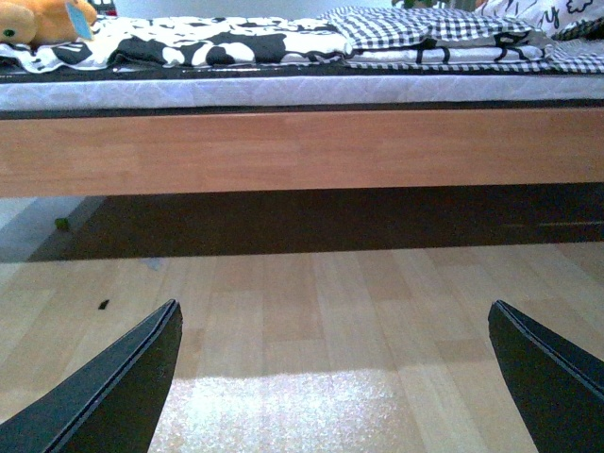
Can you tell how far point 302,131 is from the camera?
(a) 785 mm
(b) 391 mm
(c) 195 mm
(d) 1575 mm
(a)
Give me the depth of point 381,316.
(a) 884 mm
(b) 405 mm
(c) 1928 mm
(a)
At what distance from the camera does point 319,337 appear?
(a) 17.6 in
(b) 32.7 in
(b)
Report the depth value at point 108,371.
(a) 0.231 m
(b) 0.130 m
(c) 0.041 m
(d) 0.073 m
(d)
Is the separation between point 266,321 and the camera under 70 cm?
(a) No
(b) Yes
(a)
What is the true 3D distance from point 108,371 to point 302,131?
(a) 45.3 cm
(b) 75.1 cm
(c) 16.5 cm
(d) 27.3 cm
(b)
